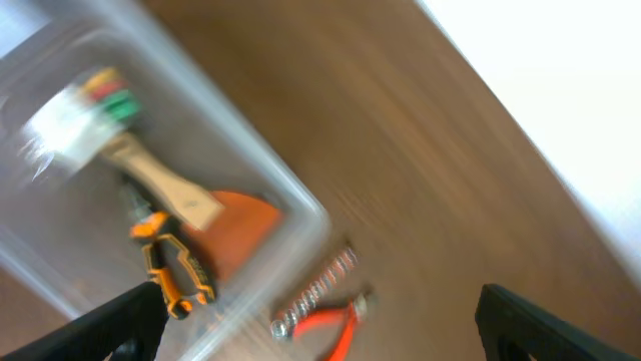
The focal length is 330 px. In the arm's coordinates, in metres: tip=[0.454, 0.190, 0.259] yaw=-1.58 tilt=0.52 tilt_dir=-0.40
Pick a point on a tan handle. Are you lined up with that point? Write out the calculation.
Tan handle: pixel (187, 201)
Spot straight below the gripper: (266, 223)
Offset right in the picture ≈ -0.082 m
Offset up in the picture ≈ 0.025 m
Picture right, in the arm's axes = (cos(yaw), sin(yaw)) = (cos(-1.58), sin(-1.58)) = (-0.009, -1.000)
Picture up, in the arm's axes = (-sin(yaw), cos(yaw)) = (1.000, -0.009)
Move = offset right × picture right + offset up × picture up = -0.082 × (-0.009, -1.000) + 0.025 × (1.000, -0.009) = (0.026, 0.082) m
Goal = tip + move = (0.454, 0.190) + (0.026, 0.082) = (0.480, 0.272) m
Length of the move = √(0.026² + 0.082²) = 0.086 m
Lined up (within 0.02 m)? 0.086 ≥ 0.02, so no
